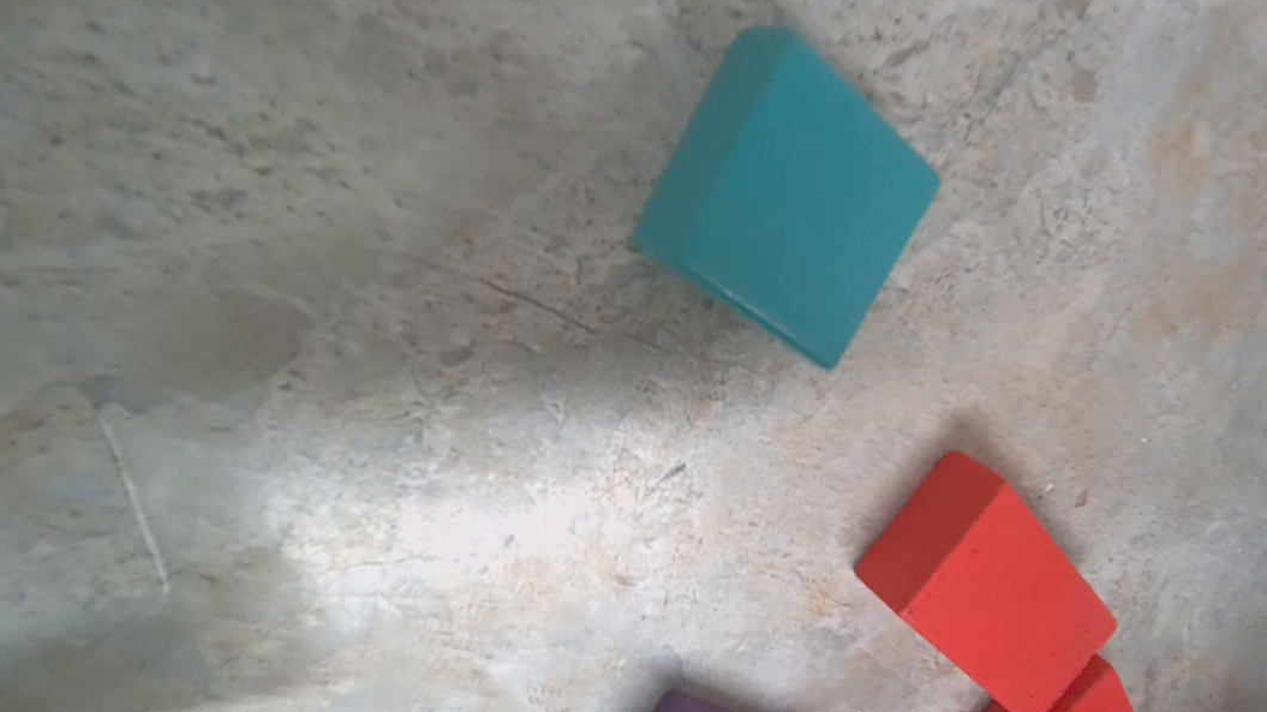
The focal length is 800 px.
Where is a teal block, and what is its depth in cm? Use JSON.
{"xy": [787, 198], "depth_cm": 9.9}
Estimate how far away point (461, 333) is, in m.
0.103
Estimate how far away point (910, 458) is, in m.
0.147
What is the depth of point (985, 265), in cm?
13.8
